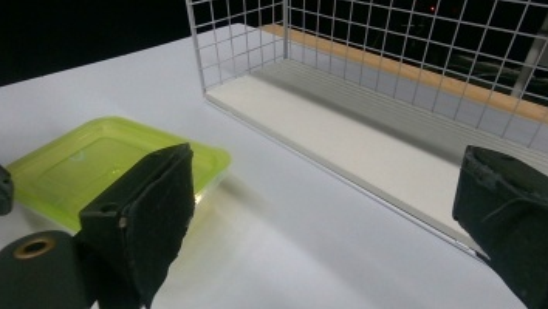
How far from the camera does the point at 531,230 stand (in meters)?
0.06

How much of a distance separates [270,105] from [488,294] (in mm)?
284

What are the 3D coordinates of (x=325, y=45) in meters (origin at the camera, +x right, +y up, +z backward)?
(0.092, 0.191, -0.582)

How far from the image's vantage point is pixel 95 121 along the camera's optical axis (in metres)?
0.37

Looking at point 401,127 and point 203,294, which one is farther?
point 401,127

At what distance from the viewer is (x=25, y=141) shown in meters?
0.39

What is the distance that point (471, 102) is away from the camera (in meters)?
0.41

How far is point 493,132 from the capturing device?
14.15 inches

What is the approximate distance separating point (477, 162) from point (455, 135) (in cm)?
30.6

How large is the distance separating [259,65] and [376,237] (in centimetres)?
32.3

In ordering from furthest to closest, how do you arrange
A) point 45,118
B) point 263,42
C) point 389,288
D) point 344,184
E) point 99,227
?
1. point 263,42
2. point 45,118
3. point 344,184
4. point 389,288
5. point 99,227

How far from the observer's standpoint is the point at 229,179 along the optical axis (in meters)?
0.33

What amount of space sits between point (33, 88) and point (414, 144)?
1.678ft

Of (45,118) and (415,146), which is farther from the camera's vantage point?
(45,118)

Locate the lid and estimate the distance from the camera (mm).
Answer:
[102,164], 343 mm

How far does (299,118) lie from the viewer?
38.5 centimetres

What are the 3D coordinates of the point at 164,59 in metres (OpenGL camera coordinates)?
(-0.179, 0.158, -0.562)

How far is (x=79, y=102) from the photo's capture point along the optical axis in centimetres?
45.3
